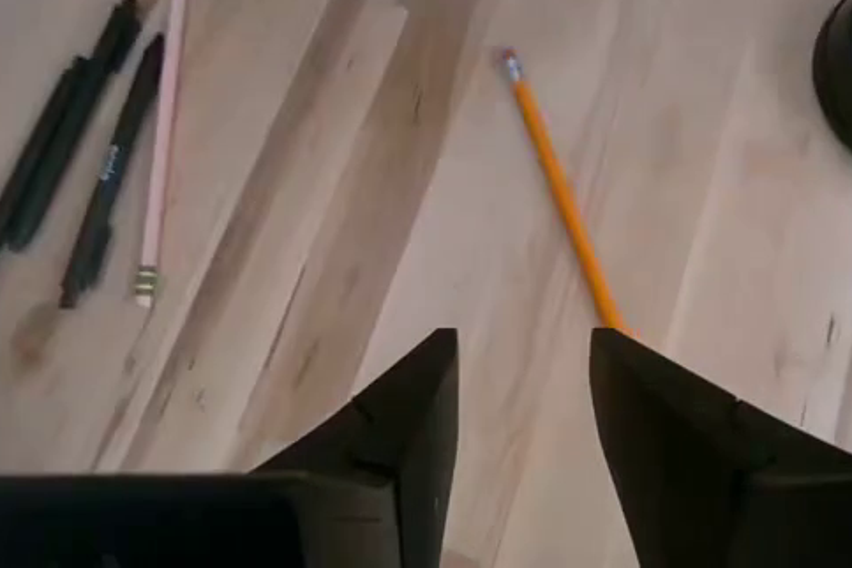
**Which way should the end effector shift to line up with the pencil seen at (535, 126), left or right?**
right

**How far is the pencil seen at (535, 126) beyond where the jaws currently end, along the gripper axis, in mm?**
around 207 mm

